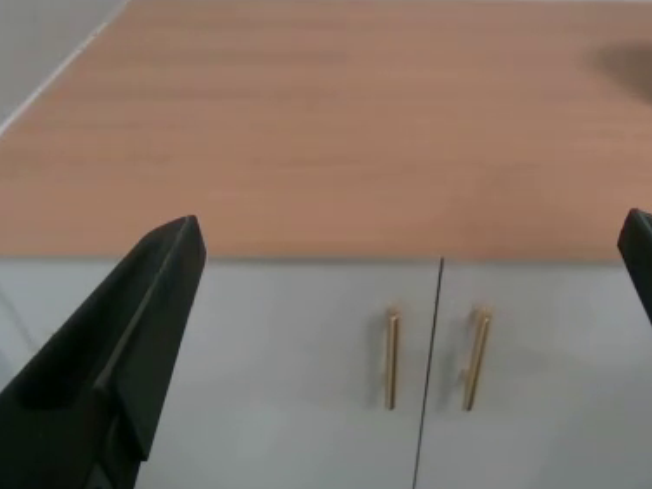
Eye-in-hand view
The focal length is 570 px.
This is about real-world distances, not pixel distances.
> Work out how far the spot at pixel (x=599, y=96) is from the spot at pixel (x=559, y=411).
35.0 centimeters
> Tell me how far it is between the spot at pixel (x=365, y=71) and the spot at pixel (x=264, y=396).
37.3 centimeters
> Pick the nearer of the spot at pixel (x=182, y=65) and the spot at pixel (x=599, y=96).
the spot at pixel (x=599, y=96)
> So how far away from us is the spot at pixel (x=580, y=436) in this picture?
65.7 centimeters
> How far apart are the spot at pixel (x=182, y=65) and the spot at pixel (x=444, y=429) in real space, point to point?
52.1 centimeters
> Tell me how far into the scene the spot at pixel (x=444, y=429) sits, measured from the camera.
65.1 centimeters
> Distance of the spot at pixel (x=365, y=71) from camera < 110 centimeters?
yep
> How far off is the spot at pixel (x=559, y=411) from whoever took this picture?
61.7 centimeters
